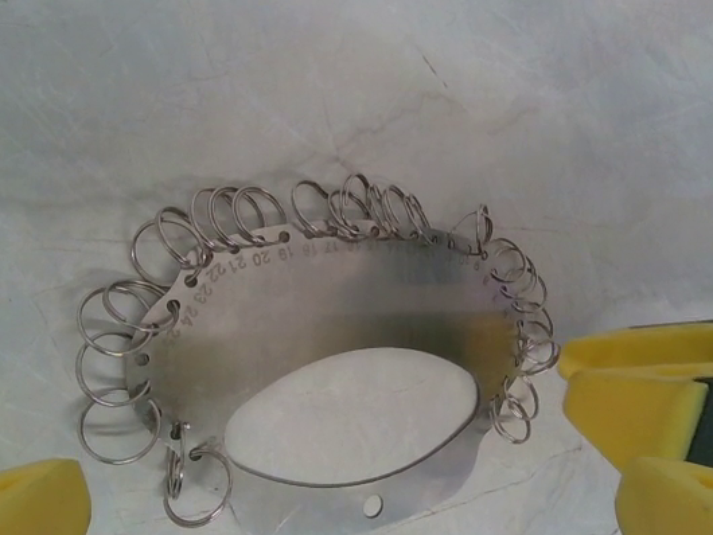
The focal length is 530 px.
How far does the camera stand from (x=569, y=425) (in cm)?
26.4

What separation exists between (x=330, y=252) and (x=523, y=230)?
0.11m

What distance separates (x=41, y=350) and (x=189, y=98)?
0.308 feet

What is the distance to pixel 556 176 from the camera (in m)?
0.28

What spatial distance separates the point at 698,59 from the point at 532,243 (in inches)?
8.67

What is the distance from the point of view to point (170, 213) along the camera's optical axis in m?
0.17

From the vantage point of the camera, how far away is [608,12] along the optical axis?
315mm

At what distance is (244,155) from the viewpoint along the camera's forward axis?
189 mm

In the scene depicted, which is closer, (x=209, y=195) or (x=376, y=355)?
(x=209, y=195)

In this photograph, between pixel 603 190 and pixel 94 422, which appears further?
pixel 603 190

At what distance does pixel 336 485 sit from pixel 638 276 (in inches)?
8.52

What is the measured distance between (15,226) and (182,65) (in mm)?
76

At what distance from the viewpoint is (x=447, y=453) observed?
22.2cm

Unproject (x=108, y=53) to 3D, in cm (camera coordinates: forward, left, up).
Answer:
(16.9, 8.0, 6.9)

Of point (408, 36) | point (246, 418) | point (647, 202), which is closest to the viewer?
point (246, 418)

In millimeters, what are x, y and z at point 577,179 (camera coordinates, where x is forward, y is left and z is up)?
(285, -118, 47)

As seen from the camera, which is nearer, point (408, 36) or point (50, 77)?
point (50, 77)

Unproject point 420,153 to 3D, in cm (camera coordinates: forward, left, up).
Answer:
(23.1, -2.8, 4.9)

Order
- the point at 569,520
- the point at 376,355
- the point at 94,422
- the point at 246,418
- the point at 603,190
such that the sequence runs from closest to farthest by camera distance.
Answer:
1. the point at 94,422
2. the point at 246,418
3. the point at 376,355
4. the point at 569,520
5. the point at 603,190

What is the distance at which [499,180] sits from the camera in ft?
0.83

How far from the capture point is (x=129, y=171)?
16.9 cm

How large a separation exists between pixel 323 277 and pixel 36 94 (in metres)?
0.11

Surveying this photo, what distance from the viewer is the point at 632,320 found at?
298mm
